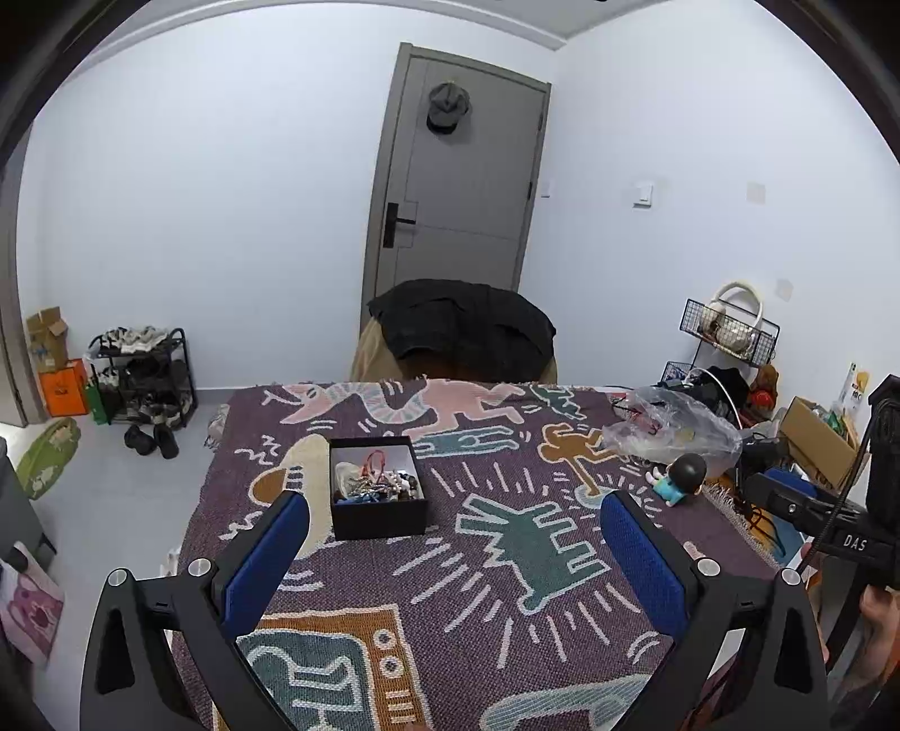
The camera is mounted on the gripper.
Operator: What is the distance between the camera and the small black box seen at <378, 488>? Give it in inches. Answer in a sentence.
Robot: The depth of the small black box seen at <378, 488> is 14 in.
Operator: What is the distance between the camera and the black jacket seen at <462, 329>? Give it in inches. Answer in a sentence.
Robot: The depth of the black jacket seen at <462, 329> is 34 in.
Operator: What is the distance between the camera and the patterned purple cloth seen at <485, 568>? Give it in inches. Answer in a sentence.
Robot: The depth of the patterned purple cloth seen at <485, 568> is 13 in.
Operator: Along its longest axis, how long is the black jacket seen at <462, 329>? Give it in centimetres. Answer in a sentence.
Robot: Along its longest axis, the black jacket seen at <462, 329> measures 49 cm.
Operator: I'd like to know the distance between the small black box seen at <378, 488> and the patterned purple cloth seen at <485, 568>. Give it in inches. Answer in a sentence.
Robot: A string stretched from the small black box seen at <378, 488> to the patterned purple cloth seen at <485, 568> would measure 6 in.
